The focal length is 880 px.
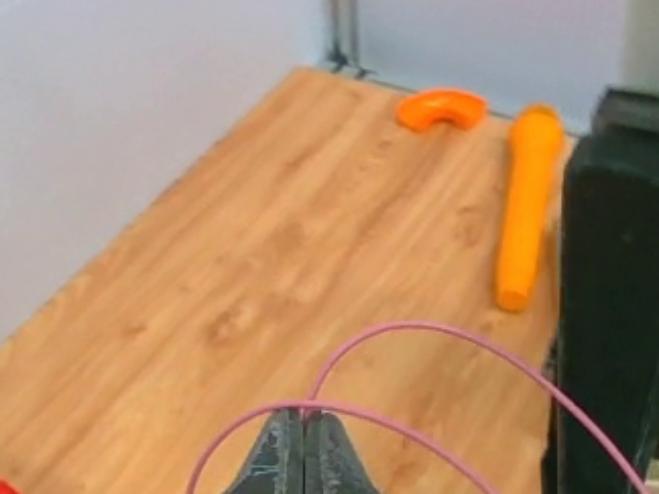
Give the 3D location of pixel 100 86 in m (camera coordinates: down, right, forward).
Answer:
(-0.129, -0.185, 0.721)

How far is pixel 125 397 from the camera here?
656 mm

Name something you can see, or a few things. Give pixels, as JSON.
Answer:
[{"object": "thin pink strand", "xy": [432, 324]}]

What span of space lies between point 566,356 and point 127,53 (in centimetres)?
64.5

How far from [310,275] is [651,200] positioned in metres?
0.61

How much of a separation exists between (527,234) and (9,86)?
1.374 feet

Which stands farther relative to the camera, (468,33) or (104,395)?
(468,33)

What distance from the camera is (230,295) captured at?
73.1 centimetres

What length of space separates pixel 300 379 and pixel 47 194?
0.823 feet

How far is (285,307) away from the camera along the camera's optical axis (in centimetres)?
72.0

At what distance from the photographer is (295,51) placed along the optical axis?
97.8cm

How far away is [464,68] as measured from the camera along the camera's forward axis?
986 millimetres

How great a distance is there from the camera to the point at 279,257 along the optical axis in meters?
0.77

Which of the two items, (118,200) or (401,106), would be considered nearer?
(118,200)

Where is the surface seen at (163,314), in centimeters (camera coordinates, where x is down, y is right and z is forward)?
(5.6, -13.7, 72.1)

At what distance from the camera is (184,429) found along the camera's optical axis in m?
0.63

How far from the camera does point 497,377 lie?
2.151 feet

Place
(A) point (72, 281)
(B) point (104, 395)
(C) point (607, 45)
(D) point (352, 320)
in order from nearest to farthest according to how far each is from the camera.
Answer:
1. (B) point (104, 395)
2. (D) point (352, 320)
3. (A) point (72, 281)
4. (C) point (607, 45)
